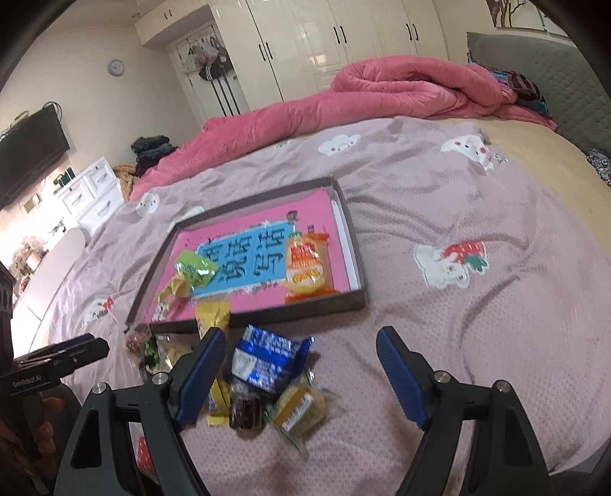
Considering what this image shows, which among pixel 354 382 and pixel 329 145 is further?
pixel 329 145

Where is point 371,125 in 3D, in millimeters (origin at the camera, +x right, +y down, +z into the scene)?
(156, -321, 447)

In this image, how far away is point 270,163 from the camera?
0.49m

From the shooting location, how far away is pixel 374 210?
289 mm

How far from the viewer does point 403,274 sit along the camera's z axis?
0.720ft

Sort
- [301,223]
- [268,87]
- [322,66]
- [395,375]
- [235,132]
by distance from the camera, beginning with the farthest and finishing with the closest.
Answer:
[268,87], [322,66], [235,132], [301,223], [395,375]

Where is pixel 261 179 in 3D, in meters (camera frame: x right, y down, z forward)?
(-0.085, -0.177, 0.447)

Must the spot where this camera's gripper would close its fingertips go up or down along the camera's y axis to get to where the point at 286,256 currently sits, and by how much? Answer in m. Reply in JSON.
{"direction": "up", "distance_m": 0.048}

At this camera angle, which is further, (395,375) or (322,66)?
(322,66)

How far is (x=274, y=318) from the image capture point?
0.698 feet

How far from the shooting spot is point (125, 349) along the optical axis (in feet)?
0.64

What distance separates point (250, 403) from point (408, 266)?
0.640ft

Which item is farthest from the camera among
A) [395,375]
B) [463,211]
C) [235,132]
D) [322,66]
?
[322,66]

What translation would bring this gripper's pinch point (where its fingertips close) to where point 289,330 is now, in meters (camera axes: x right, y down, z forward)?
(-0.013, 0.023, 0.084)

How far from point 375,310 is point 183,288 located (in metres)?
0.23

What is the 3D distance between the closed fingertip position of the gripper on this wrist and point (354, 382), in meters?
0.07

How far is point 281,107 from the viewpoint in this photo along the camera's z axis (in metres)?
0.66

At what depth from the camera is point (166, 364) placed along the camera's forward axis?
0.571 ft

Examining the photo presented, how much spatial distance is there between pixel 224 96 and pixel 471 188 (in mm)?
3432

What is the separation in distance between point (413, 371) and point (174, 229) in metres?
0.43

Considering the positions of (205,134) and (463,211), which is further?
(205,134)

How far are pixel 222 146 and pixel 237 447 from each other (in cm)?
79.1

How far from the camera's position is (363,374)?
163 millimetres

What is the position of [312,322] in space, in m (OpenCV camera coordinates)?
(0.009, 0.051, 0.212)

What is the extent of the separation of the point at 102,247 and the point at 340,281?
2.062 ft

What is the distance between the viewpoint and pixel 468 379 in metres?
0.13

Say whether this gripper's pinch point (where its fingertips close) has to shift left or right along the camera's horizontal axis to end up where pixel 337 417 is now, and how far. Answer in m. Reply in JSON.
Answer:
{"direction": "right", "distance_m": 0.024}
